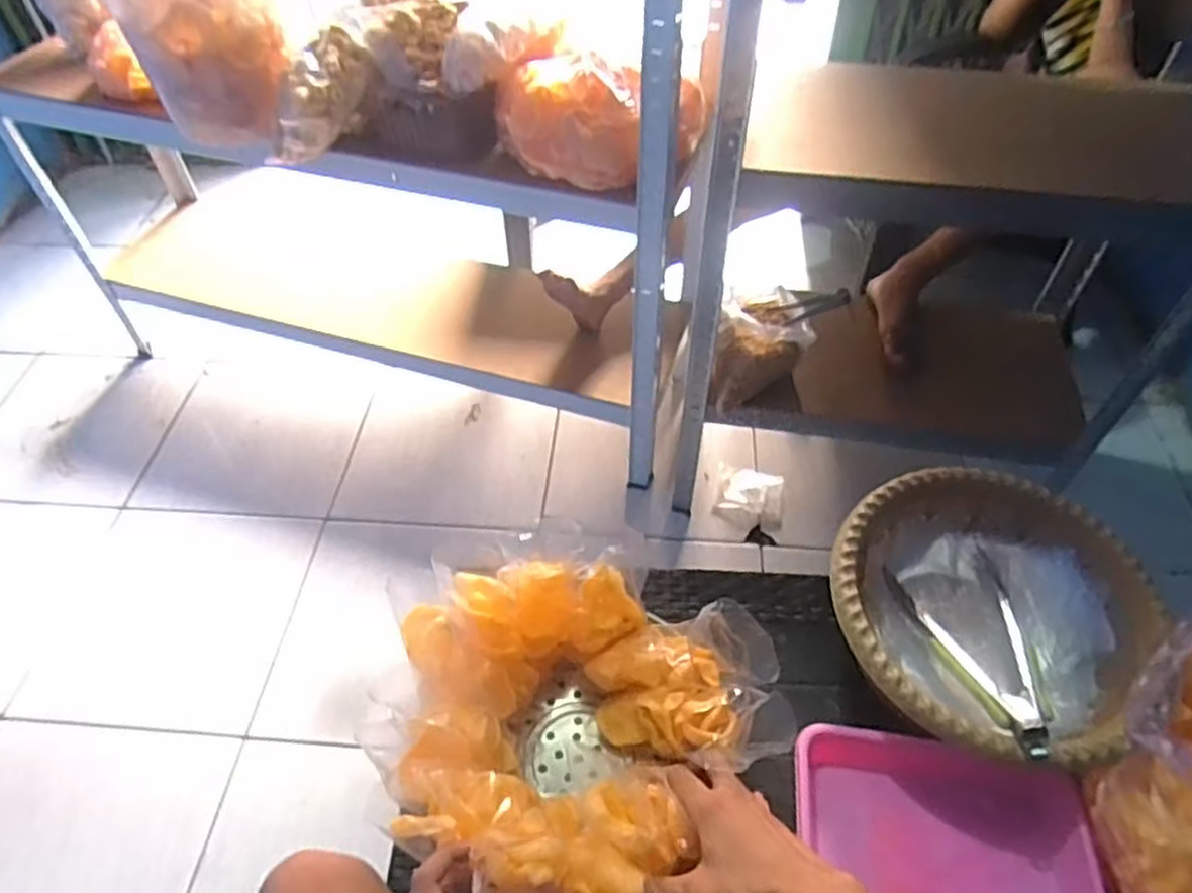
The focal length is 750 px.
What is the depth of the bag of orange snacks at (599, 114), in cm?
98.5
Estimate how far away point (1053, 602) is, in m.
0.64
